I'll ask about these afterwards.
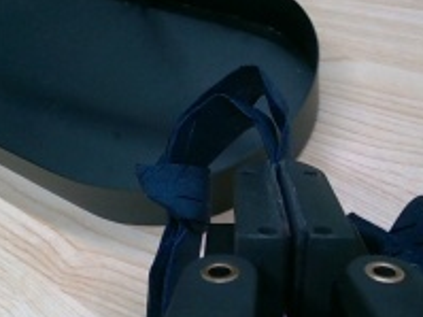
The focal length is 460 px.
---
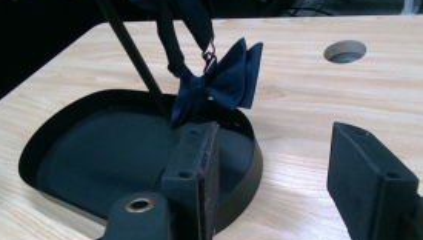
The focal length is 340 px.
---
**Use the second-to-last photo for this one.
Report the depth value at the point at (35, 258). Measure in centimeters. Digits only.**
21.1

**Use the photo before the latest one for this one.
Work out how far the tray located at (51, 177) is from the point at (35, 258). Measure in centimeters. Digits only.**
3.8

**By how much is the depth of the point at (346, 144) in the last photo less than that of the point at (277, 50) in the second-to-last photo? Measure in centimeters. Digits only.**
17.5

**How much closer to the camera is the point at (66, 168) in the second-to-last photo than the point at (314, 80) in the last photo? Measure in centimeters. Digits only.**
13.3

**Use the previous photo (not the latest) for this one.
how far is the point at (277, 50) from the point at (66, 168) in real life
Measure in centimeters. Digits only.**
13.2

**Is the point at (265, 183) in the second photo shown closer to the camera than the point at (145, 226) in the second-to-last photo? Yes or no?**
no

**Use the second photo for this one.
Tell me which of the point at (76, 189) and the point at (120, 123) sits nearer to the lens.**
point at (76, 189)

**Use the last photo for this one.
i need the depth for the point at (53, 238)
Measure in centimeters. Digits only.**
33.1

